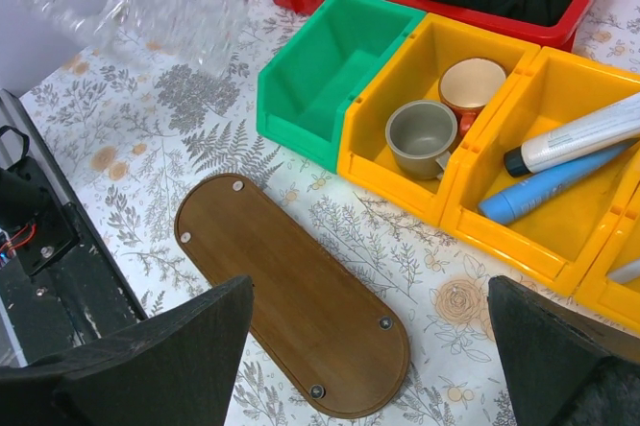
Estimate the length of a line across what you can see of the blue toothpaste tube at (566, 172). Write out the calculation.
Real size ≈ 13.3 cm
Opposite edges: (486, 217), (628, 139)
Size in pixels = √((628 - 486)² + (217 - 139)²) = 162 px
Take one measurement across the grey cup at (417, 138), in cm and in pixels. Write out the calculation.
Real size ≈ 7.2 cm
Opposite edges: (405, 171), (432, 100)
Size in pixels = √((432 - 405)² + (171 - 100)²) = 76 px
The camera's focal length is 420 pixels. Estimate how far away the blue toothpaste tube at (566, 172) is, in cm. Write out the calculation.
Depth = focal length × real size / size in pixels = 420 × 13.3 / 162 = 34.5 cm
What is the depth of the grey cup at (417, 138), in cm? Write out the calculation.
Depth = focal length × real size / size in pixels = 420 × 7.2 / 76 = 39.8 cm
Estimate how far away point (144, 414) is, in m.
0.081
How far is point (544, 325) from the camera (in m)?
0.101
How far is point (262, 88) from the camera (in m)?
0.436
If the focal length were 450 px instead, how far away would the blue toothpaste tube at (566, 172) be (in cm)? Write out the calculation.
Depth = focal length × real size / size in pixels = 450 × 13.3 / 162 = 36.9 cm
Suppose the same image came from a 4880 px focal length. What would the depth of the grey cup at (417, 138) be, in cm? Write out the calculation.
Depth = focal length × real size / size in pixels = 4880 × 7.2 / 76 = 462.3 cm
